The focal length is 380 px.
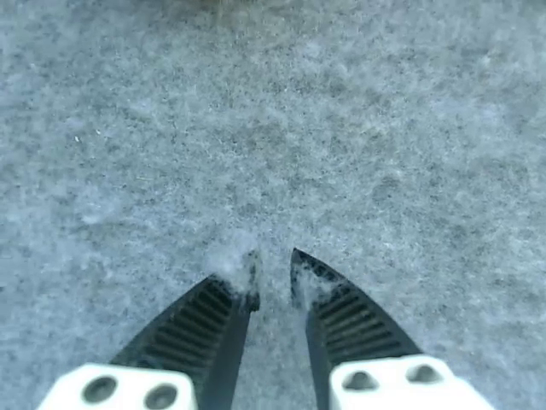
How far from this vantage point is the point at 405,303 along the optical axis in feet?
0.420

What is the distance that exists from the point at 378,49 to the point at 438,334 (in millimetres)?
99

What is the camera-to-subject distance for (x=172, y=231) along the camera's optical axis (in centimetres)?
13.7

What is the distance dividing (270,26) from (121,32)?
5.6 cm

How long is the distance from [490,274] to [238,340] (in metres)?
0.085

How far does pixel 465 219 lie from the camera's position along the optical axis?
0.423ft

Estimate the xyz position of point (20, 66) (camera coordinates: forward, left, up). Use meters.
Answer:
(0.148, 0.097, 0.053)

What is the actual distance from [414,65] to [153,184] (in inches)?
3.98

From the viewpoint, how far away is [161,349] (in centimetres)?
8.5

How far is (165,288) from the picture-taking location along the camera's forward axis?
13.5 cm

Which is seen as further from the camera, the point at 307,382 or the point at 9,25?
the point at 9,25

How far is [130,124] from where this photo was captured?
142 millimetres

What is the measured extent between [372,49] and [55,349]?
0.505 ft

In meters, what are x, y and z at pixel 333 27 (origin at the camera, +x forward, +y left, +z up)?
(0.139, -0.022, 0.063)

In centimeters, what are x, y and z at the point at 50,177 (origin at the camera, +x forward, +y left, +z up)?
(14.3, 8.2, 1.0)

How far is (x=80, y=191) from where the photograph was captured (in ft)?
0.463

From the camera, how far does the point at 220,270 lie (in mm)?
134

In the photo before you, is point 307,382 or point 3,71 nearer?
point 307,382

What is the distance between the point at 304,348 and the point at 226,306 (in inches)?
1.54

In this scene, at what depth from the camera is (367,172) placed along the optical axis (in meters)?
0.133
